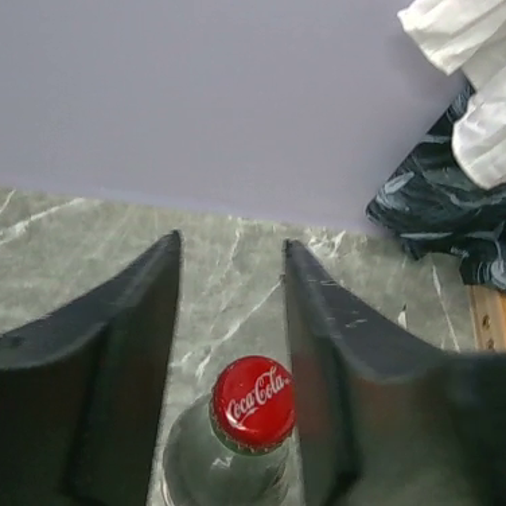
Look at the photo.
Euclidean distance, fingertips → the cola bottle at pixel (252, 403)?
(A) 6.8 cm
(B) 3.4 cm
(C) 4.8 cm
(D) 9.5 cm
(C) 4.8 cm
